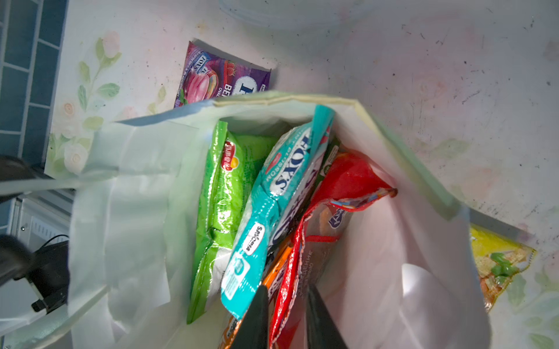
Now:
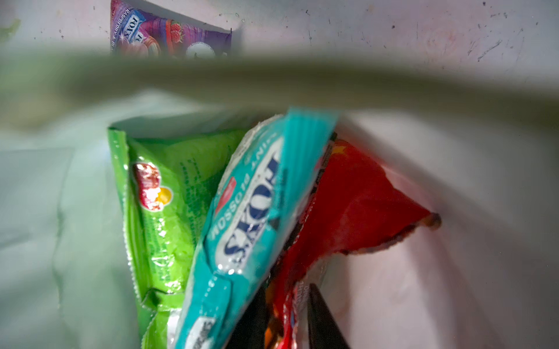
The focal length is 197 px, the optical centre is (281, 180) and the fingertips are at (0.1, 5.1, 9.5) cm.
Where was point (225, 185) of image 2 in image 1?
[272, 158]
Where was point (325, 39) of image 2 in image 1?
[340, 80]
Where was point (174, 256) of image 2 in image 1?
[231, 205]
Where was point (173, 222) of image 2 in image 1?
[235, 181]
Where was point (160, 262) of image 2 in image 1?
[221, 207]
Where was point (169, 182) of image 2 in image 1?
[238, 155]
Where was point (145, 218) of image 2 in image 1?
[221, 175]
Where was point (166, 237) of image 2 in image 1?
[230, 189]
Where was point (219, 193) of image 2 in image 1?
[268, 162]
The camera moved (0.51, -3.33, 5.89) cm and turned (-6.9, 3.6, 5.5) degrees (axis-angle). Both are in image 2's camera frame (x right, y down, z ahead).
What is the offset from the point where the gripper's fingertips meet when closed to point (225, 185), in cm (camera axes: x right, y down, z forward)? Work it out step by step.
In image 1: (272, 158)
Lens distortion: small
With the camera's turn undone = (272, 158) rotated by (6.9, -3.6, -5.5) degrees = (256, 135)
Parallax in y = 135 − 185 = -50 px
Pixels from centre = 135 − 180 = -45 px
Depth = (focal length × move down − pixels from centre × move ahead) ÷ parallax = (197 × (-3.33) − (-45) × 5.89) ÷ (-50) = (-656.01 − (-265.05)) ÷ (-50) = -390.96 ÷ (-50) = 7.8 cm
Right of the camera = (x − centre x) × depth ÷ focal length = (225 − 281) × 7.8 ÷ 197 = -2.2 cm
Down from the camera = (y − centre y) × depth ÷ focal length = (185 − 180) × 7.8 ÷ 197 = 0.2 cm
Offset = (right, down, depth) − fingertips = (-2.2, 0.2, 7.8) − (0.1, 5.1, 9.5) = (-2.3, -4.9, -1.7) cm
Between the fingers? no
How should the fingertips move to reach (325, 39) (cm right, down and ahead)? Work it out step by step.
In image 1: (340, 80)
Lens distortion: small
With the camera's turn undone = (340, 80) rotated by (6.9, -3.6, -5.5) degrees = (319, 45)
Parallax in x = 319 − 325 = -6 px, too small to triangulate
Depth ≈ 24.0 cm
Right of the camera ≈ 5.4 cm
Down from the camera ≈ -16.1 cm
Offset = (right, down, depth) − fingertips = (5.4, -16.1, 24.0) − (0.1, 5.1, 9.5) = (5.3, -21.2, 14.5) cm
Between the fingers? no
